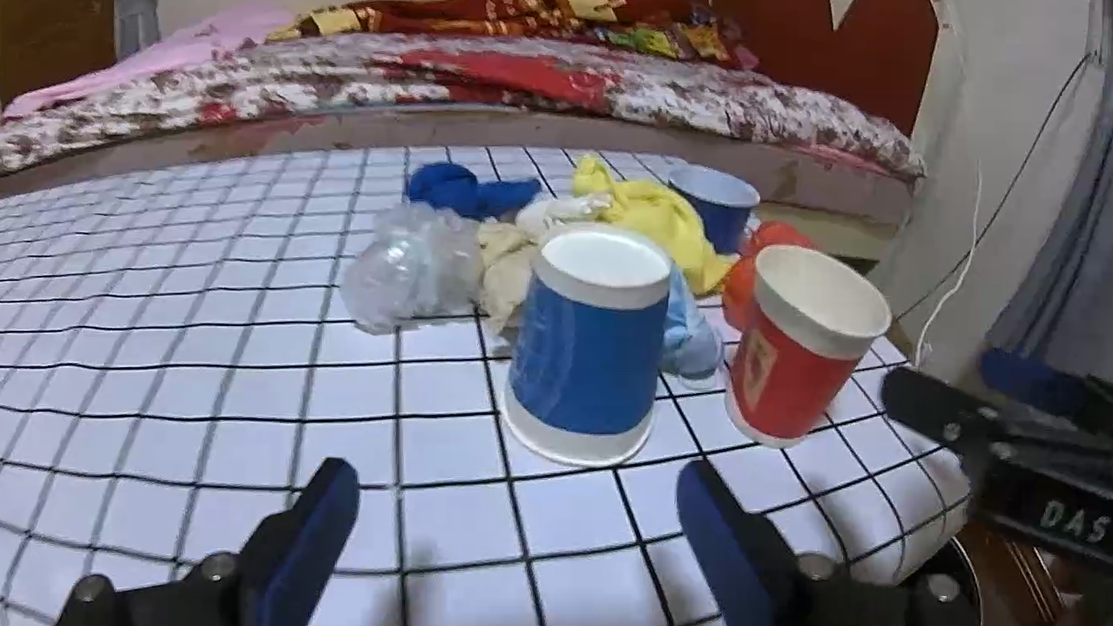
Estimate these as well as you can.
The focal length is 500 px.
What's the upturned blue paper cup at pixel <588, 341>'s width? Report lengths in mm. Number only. 58
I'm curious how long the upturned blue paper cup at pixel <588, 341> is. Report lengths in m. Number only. 0.10
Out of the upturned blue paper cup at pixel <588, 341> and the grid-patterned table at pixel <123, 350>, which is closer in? upturned blue paper cup
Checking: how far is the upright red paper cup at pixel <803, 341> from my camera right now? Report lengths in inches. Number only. 7
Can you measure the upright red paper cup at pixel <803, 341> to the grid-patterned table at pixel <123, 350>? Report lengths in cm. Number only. 35
